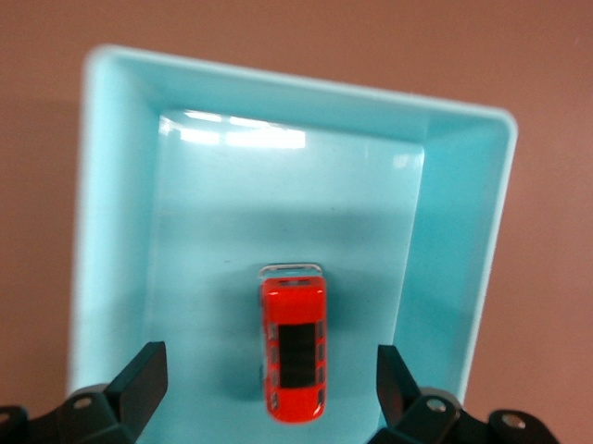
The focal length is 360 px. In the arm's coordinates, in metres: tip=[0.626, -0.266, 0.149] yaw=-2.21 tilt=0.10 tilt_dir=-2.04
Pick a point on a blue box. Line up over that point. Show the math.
Blue box: pixel (223, 171)
Spot straight below the gripper: (269, 296)
Offset right in the picture ≈ -0.034 m
Offset up in the picture ≈ 0.089 m
Picture right, in the arm's axes = (cos(yaw), sin(yaw)) = (cos(-2.21), sin(-2.21)) = (-0.597, -0.803)
Picture up, in the arm's axes = (-sin(yaw), cos(yaw)) = (0.803, -0.597)
Move = offset right · picture right + offset up · picture up = -0.034 · (-0.597, -0.803) + 0.089 · (0.803, -0.597) = (0.092, -0.026) m
Target = tip + move = (0.626, -0.266) + (0.092, -0.026) = (0.718, -0.292) m
Distance to move = √(0.092² + (-0.026)²) = 0.096 m
Lined up before moving (within 0.02 m)? 0.096 ≥ 0.02, so no
